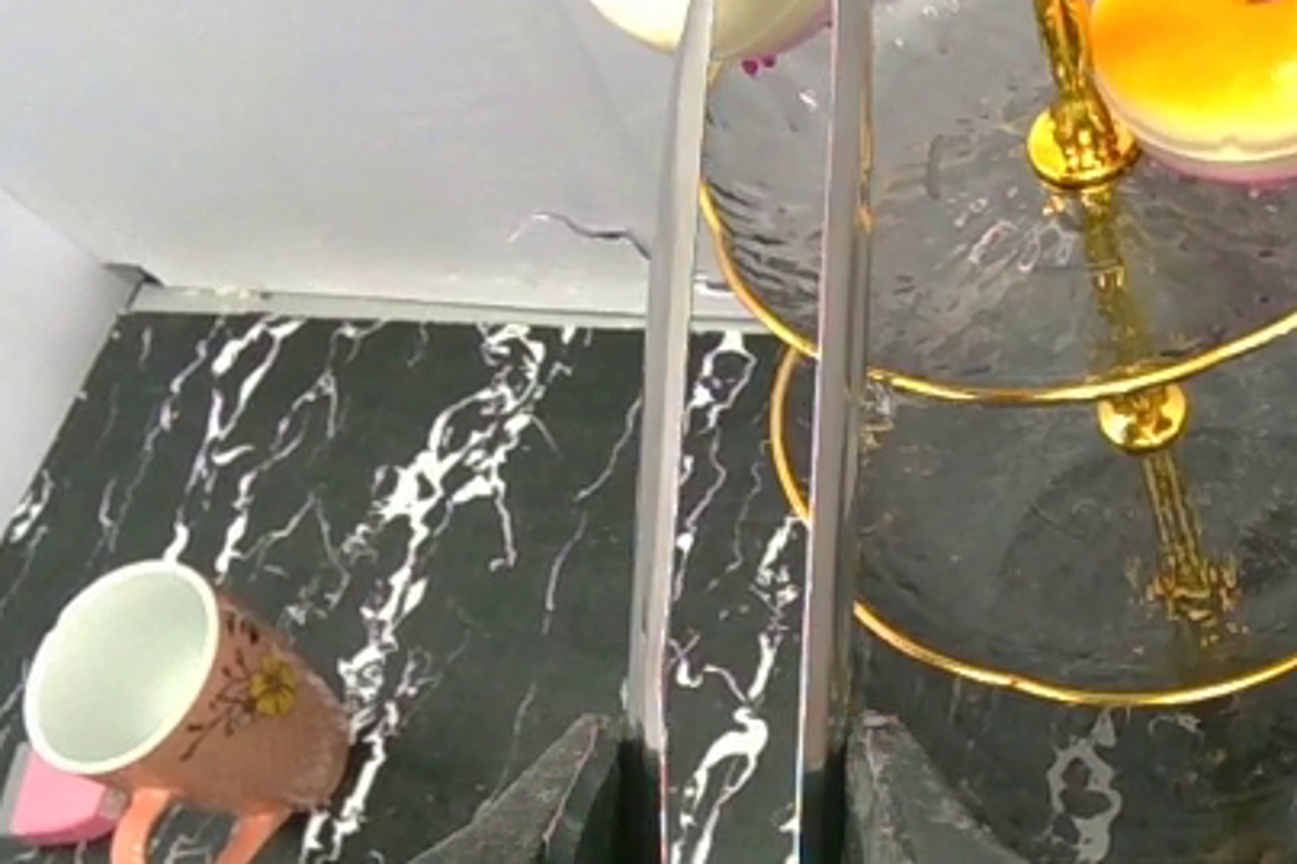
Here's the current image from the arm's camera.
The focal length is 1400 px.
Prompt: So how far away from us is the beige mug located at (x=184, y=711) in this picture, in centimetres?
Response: approx. 46.9 cm

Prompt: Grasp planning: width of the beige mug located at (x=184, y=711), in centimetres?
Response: approx. 7.7 cm

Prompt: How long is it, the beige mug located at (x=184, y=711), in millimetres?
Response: approx. 114 mm

